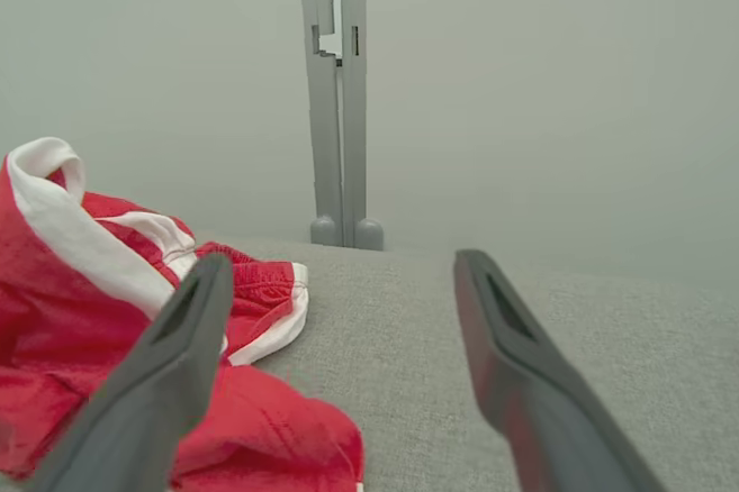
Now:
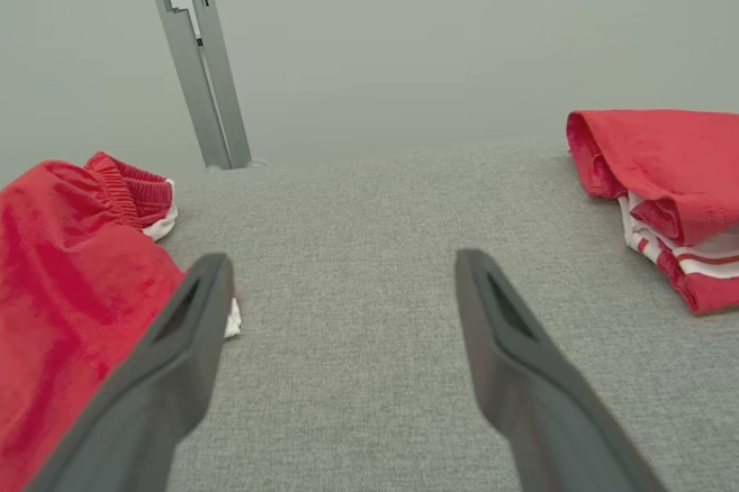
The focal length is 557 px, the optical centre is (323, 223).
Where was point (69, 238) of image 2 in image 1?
hidden
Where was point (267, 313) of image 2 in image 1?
out of view
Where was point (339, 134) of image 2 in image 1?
[466, 210]
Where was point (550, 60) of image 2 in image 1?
[733, 179]
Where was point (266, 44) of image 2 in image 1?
[409, 103]
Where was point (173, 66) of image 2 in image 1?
[306, 108]
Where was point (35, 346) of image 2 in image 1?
out of view
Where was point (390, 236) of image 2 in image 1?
hidden
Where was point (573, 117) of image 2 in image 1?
out of view
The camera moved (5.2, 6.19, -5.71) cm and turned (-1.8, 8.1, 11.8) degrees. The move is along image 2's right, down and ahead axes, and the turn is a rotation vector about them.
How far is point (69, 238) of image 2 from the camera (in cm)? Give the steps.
Same point in image 1: hidden, so can't triangulate
Depth ≈ 28.8 cm
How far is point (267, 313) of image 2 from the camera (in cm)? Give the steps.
Same point in image 1: out of view, so can't triangulate
Depth ≈ 29.9 cm
